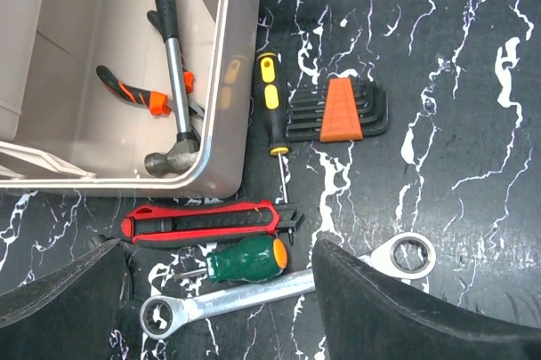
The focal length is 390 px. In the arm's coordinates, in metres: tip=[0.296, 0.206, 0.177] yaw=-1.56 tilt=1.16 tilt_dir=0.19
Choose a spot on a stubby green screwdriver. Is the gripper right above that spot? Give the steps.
Stubby green screwdriver: pixel (249, 259)
Spot straight below the gripper: (296, 271)
Error right in the image ≈ -0.029 m
Error up in the image ≈ 0.008 m
Image right, in the arm's axes = (cos(yaw), sin(yaw)) = (cos(-1.56), sin(-1.56)) = (0.011, -1.000)
Image up, in the arm's axes = (-sin(yaw), cos(yaw)) = (1.000, 0.011)
Move = error right * image right + error up * image up = -0.029 * (0.011, -1.000) + 0.008 * (1.000, 0.011) = (0.008, 0.029) m
Goal = tip + move = (0.296, 0.206) + (0.008, 0.029) = (0.304, 0.235) m
Length of the move = sqrt(0.008^2 + 0.029^2) = 0.030 m
Lined up (within 0.02 m)? 0.030 >= 0.02, so no
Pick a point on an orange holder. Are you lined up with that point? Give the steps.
Orange holder: pixel (339, 111)
Spot straight below the gripper: (296, 271)
Error right in the image ≈ 0.042 m
Error up in the image ≈ 0.120 m
Image right, in the arm's axes = (cos(yaw), sin(yaw)) = (cos(-1.56), sin(-1.56)) = (0.011, -1.000)
Image up, in the arm's axes = (-sin(yaw), cos(yaw)) = (1.000, 0.011)
Move = error right * image right + error up * image up = 0.042 * (0.011, -1.000) + 0.120 * (1.000, 0.011) = (0.120, -0.041) m
Goal = tip + move = (0.296, 0.206) + (0.120, -0.041) = (0.416, 0.165) m
Length of the move = sqrt(0.120^2 + (-0.041)^2) = 0.127 m
Lined up (within 0.02 m)? 0.127 >= 0.02, so no
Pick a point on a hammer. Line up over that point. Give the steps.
Hammer: pixel (172, 79)
Spot straight below the gripper: (296, 271)
Error right in the image ≈ -0.093 m
Error up in the image ≈ 0.167 m
Image right, in the arm's axes = (cos(yaw), sin(yaw)) = (cos(-1.56), sin(-1.56)) = (0.011, -1.000)
Image up, in the arm's axes = (-sin(yaw), cos(yaw)) = (1.000, 0.011)
Move = error right * image right + error up * image up = -0.093 * (0.011, -1.000) + 0.167 * (1.000, 0.011) = (0.166, 0.095) m
Goal = tip + move = (0.296, 0.206) + (0.166, 0.095) = (0.462, 0.301) m
Length of the move = sqrt(0.166^2 + 0.095^2) = 0.191 m
Lined up before the move (within 0.02 m)? 0.191 >= 0.02, so no
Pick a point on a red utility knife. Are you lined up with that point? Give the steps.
Red utility knife: pixel (200, 223)
Spot straight below the gripper: (296, 271)
Error right in the image ≈ -0.076 m
Error up in the image ≈ 0.041 m
Image right, in the arm's axes = (cos(yaw), sin(yaw)) = (cos(-1.56), sin(-1.56)) = (0.011, -1.000)
Image up, in the arm's axes = (-sin(yaw), cos(yaw)) = (1.000, 0.011)
Move = error right * image right + error up * image up = -0.076 * (0.011, -1.000) + 0.041 * (1.000, 0.011) = (0.040, 0.076) m
Goal = tip + move = (0.296, 0.206) + (0.040, 0.076) = (0.336, 0.282) m
Length of the move = sqrt(0.040^2 + 0.076^2) = 0.086 m
Lined up (within 0.02 m)? 0.086 >= 0.02, so no
